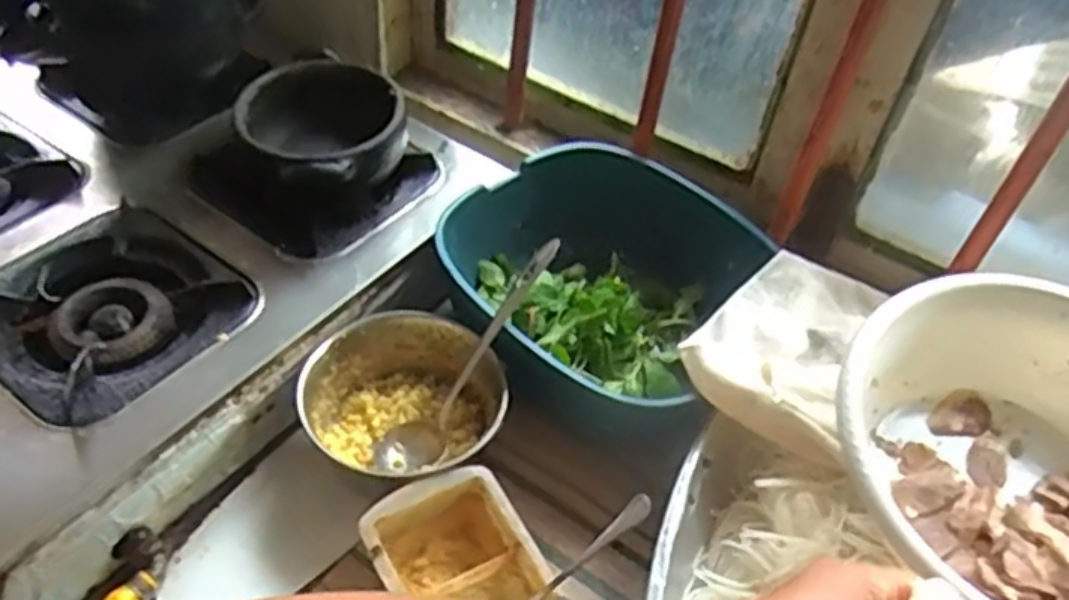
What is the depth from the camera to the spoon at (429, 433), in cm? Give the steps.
Opposite edges: (560, 241), (373, 467)
Actual size across the view ≈ 22.9 cm
Apparent size = √((560 − 373)² + (467 − 241)²) = 293 px
Focal length ≈ 870 px
Distance from the camera = focal length × actual size ÷ apparent size = 870 × 22.9 ÷ 293 = 68.0 cm
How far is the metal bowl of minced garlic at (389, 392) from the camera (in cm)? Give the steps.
Opposite edges: (295, 394), (509, 394)
Actual size across the view ≈ 17.5 cm
Apparent size = 509 − 295 = 214 px
Distance from the camera = focal length × actual size ÷ apparent size = 870 × 17.5 ÷ 214 = 71.1 cm
